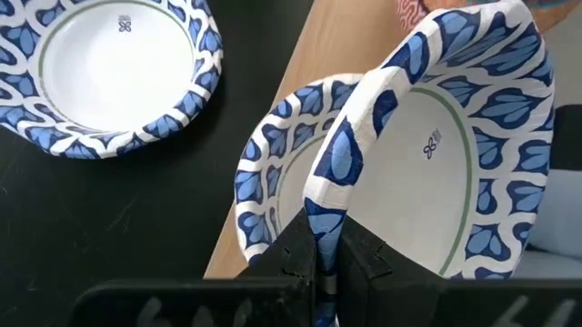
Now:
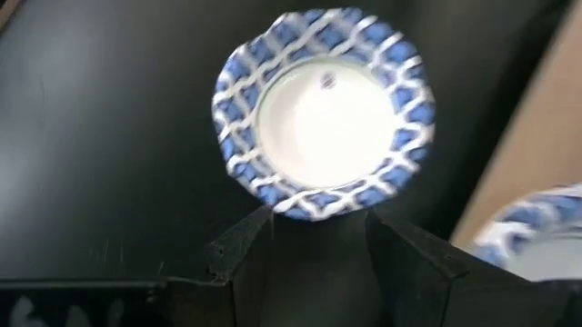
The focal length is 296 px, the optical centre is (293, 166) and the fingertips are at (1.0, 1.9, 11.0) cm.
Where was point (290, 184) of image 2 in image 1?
[81, 130]
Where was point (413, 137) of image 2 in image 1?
[202, 64]
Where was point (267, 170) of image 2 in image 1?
[50, 117]
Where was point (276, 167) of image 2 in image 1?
[66, 117]
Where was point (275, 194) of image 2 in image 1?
[49, 136]
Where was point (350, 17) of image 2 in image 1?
out of view
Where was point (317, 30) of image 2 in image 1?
out of view
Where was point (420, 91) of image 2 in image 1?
[206, 18]
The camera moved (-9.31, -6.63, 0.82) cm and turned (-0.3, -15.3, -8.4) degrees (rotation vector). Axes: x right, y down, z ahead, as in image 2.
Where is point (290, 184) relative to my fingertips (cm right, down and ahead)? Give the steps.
Match in image 1: (81, 130)
Lens distortion: small
Corrected for the turn = (81, 130) rotated by (0.3, 15.3, 8.4) degrees = (189, 112)
Parallax in x = 189 - 290 = -101 px
Pixels from centre = 189 - 293 = -104 px
Depth = (focal length * move right - pixels from centre * move ahead) / parallax = (296 * (-9.31) - (-104) * 0.82) / (-101) = (-2755.76 - (-85.28)) / (-101) = -2670.48 / (-101) = 26.4 cm
Right of the camera = (x - centre x) * depth / focal length = (290 - 293) * 26.4 / 296 = -0.3 cm
Down from the camera = (y - centre y) * depth / focal length = (184 - 166) * 26.4 / 296 = 1.6 cm
Offset = (right, down, depth) - fingertips = (-0.3, 1.6, 26.4) - (1.0, 1.9, 11.0) = (-1.3, -0.3, 15.4) cm
Between the fingers? no
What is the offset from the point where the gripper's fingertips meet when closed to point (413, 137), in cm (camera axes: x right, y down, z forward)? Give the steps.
Match in image 1: (202, 64)
Lens distortion: small
Corrected for the turn = (202, 64) rotated by (0.3, 15.3, 8.4) degrees = (299, 60)
Parallax in x = 299 - 413 = -114 px
Pixels from centre = 299 - 293 = 6 px
Depth = (focal length * move right - pixels from centre * move ahead) / parallax = (296 * (-9.31) - 6 * 0.82) / (-114) = (-2755.76 - 4.92) / (-114) = -2760.68 / (-114) = 24.2 cm
Right of the camera = (x - centre x) * depth / focal length = (413 - 293) * 24.2 / 296 = 9.8 cm
Down from the camera = (y - centre y) * depth / focal length = (137 - 166) * 24.2 / 296 = -2.4 cm
Offset = (right, down, depth) - fingertips = (9.8, -2.4, 24.2) - (1.0, 1.9, 11.0) = (8.8, -4.3, 13.2) cm
Between the fingers? no
